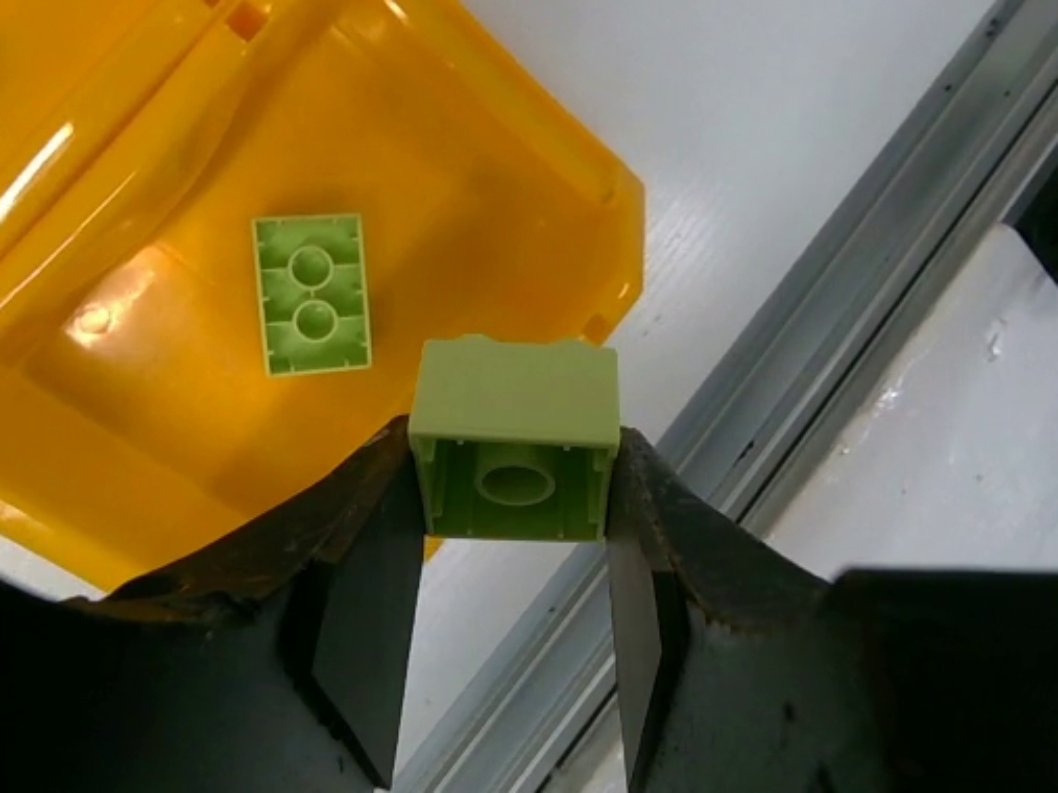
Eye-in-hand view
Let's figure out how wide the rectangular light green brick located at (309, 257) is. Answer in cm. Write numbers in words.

Three centimetres

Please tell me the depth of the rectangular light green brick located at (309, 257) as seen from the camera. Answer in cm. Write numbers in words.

Twenty-five centimetres

